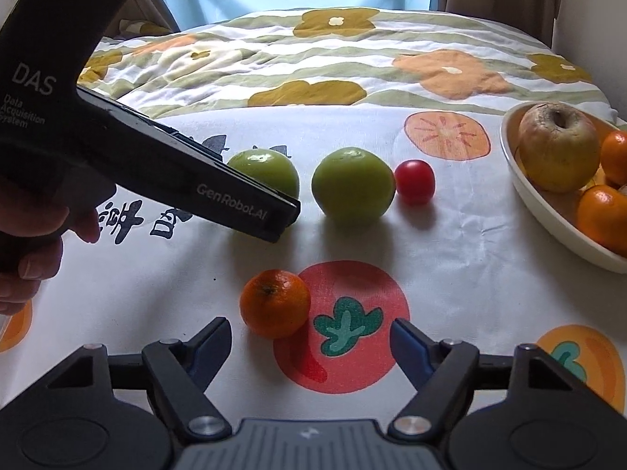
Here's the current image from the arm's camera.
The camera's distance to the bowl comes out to 208 mm.
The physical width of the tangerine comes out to 39 mm.
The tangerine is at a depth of 180 mm.
